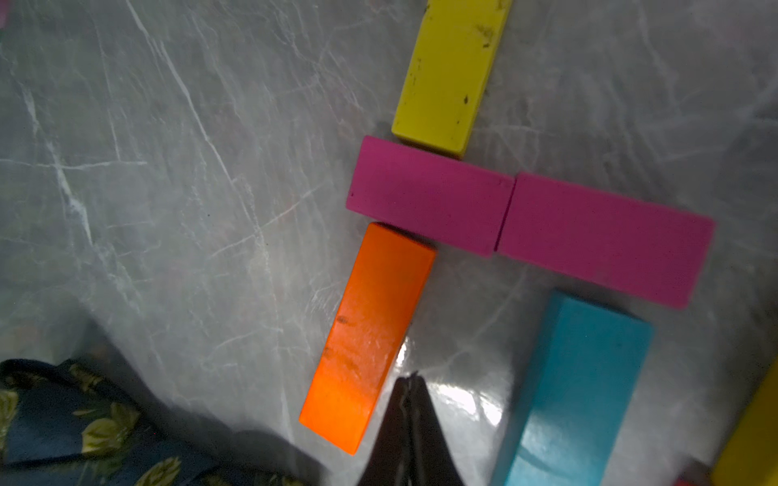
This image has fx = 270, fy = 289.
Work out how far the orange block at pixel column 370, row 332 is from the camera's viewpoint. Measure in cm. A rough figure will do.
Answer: 11 cm
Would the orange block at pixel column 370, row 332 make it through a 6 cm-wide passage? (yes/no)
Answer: Yes
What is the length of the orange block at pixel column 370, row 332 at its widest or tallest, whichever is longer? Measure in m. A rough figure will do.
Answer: 0.09 m
